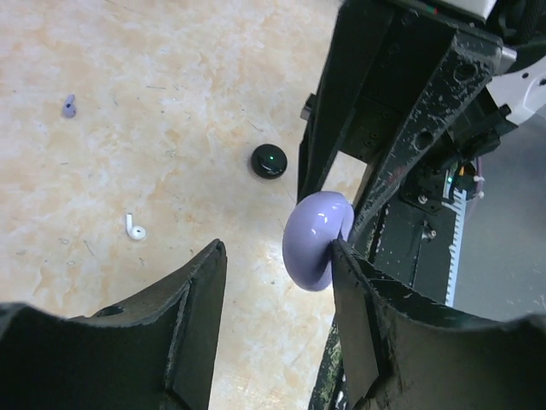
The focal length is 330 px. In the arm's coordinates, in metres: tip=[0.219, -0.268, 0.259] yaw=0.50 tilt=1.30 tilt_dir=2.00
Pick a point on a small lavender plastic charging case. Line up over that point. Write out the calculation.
Small lavender plastic charging case: pixel (325, 213)
Going straight down, the gripper lands at: (229, 311)
Error right in the picture ≈ 0.017 m
Error up in the picture ≈ 0.013 m
Picture right, in the arm's axes = (cos(yaw), sin(yaw)) = (cos(0.50), sin(0.50)) = (0.878, 0.479)
Picture up, in the arm's axes = (-sin(yaw), cos(yaw)) = (-0.479, 0.878)
Move = error right × picture right + error up × picture up = 0.017 × (0.878, 0.479) + 0.013 × (-0.479, 0.878) = (0.009, 0.020) m
Target = tip + move = (0.219, -0.268) + (0.009, 0.020) = (0.228, -0.248) m
Distance to move = √(0.009² + 0.020²) = 0.022 m
Lined up already (within 0.02 m)? 0.022 ≥ 0.02, so no
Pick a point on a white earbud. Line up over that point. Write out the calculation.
White earbud: pixel (137, 232)
Going straight down, the gripper lands at: (229, 311)
Error right in the picture ≈ -0.107 m
Error up in the picture ≈ 0.078 m
Picture right, in the arm's axes = (cos(yaw), sin(yaw)) = (cos(0.50), sin(0.50)) = (0.878, 0.479)
Picture up, in the arm's axes = (-sin(yaw), cos(yaw)) = (-0.479, 0.878)
Move = error right × picture right + error up × picture up = -0.107 × (0.878, 0.479) + 0.078 × (-0.479, 0.878) = (-0.131, 0.017) m
Target = tip + move = (0.219, -0.268) + (-0.131, 0.017) = (0.088, -0.251) m
Distance to move = √((-0.131)² + 0.017²) = 0.132 m
Lined up already (within 0.02 m)? 0.132 ≥ 0.02, so no
